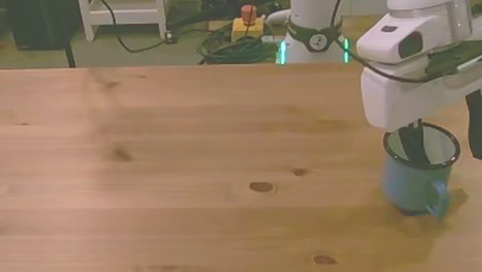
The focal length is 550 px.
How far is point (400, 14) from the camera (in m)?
0.603
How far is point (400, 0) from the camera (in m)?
0.598
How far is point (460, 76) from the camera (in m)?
0.638
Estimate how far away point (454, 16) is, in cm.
58.5
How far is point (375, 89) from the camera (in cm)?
60.3
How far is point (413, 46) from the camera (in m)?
0.585
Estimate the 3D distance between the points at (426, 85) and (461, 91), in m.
0.053
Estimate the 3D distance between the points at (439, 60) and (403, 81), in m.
0.054
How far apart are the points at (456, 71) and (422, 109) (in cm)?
6.0
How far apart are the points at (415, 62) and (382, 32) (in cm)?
4.8
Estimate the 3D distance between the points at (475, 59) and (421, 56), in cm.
9.1
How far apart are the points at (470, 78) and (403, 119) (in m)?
0.102
